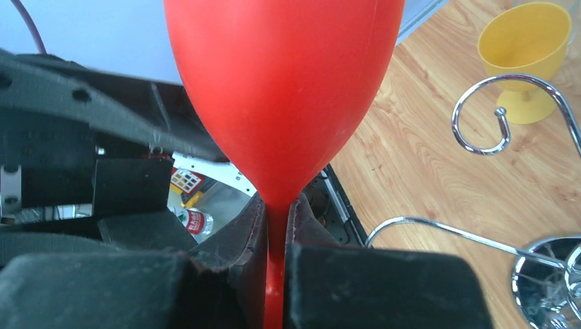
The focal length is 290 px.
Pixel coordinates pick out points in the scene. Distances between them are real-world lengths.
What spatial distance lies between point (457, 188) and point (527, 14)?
0.252 m

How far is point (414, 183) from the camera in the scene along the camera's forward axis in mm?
519

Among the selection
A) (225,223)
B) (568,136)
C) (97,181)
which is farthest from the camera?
(225,223)

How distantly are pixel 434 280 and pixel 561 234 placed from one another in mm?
492

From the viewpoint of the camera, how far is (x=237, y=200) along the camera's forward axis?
806 mm

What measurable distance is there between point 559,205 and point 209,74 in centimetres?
49.9

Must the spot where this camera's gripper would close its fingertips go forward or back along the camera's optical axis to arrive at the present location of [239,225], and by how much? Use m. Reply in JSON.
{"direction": "back", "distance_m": 0.051}

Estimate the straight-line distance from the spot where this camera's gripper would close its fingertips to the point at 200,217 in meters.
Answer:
0.711

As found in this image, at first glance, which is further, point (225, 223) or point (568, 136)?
point (225, 223)

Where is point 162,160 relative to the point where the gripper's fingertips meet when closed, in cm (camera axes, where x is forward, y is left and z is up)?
(6.0, 8.4, 2.0)

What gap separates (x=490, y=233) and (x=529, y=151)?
0.439 feet

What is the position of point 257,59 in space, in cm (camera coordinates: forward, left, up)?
(7.6, 0.8, 2.7)

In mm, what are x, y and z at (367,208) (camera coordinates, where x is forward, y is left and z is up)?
(561, -153, -86)

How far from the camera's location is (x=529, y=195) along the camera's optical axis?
0.411 meters

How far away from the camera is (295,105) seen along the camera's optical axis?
8.3 cm

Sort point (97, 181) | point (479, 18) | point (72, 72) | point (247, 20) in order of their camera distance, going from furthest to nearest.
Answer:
point (479, 18), point (97, 181), point (72, 72), point (247, 20)

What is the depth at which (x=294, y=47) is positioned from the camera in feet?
0.240

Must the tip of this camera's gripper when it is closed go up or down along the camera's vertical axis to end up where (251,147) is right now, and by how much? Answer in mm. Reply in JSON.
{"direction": "up", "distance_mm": 23}

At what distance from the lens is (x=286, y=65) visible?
76 millimetres

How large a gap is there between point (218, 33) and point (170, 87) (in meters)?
0.127

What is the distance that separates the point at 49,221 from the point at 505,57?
0.507m

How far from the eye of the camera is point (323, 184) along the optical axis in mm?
637

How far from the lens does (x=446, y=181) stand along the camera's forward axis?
0.486 meters

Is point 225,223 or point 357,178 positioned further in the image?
point 225,223

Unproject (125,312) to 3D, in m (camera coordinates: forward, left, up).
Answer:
(0.030, 0.017, -0.015)

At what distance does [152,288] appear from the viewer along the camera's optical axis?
0.032 metres

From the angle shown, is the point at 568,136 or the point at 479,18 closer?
the point at 568,136
